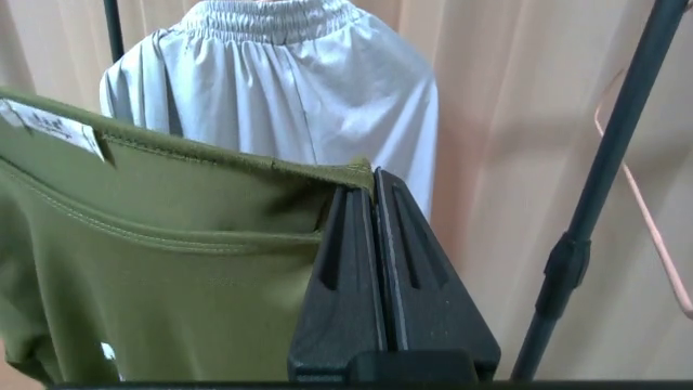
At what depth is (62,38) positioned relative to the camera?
1.014 metres

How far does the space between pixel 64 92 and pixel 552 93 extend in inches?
53.55

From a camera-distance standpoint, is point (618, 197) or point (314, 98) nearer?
point (314, 98)

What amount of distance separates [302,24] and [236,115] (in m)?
0.123

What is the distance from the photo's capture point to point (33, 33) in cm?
107.4

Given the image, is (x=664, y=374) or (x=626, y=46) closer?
(x=626, y=46)

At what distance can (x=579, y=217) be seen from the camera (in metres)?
0.281

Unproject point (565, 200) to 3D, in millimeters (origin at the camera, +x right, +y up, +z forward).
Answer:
(385, -10, 604)

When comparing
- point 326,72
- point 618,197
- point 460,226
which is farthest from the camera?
point 460,226

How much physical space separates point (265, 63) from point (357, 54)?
0.110 metres

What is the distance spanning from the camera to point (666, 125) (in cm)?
48.9

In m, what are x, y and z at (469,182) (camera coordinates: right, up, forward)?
(0.243, 0.025, 0.677)

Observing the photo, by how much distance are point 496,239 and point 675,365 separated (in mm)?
352

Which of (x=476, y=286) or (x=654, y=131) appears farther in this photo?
(x=476, y=286)

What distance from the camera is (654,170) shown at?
1.699 ft

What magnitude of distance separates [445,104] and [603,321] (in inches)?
19.63

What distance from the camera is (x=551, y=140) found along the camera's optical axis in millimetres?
577

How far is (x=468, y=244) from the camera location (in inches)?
28.69

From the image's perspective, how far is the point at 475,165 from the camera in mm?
659

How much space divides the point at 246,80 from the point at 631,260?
2.183ft

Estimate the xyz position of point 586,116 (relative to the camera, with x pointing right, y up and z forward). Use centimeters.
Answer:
(37.5, 12.2, 53.8)

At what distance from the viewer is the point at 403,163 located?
0.523 meters

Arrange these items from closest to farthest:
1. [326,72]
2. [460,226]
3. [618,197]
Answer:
[326,72] < [618,197] < [460,226]
